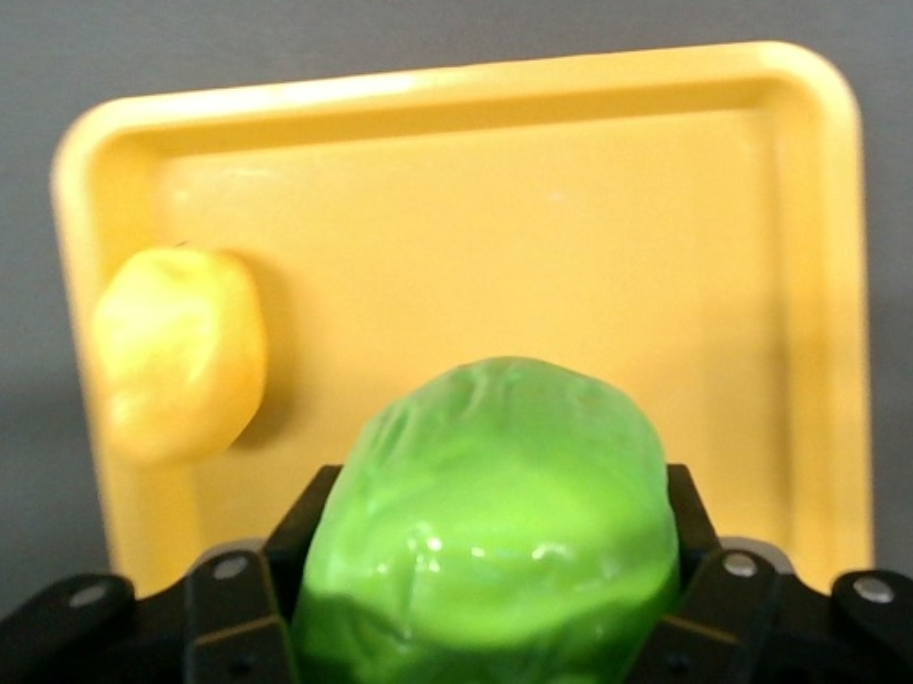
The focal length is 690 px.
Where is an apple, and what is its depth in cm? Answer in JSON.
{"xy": [491, 516], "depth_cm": 10.7}
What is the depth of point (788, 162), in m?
0.30
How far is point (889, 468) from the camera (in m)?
0.32
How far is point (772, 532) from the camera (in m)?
0.32
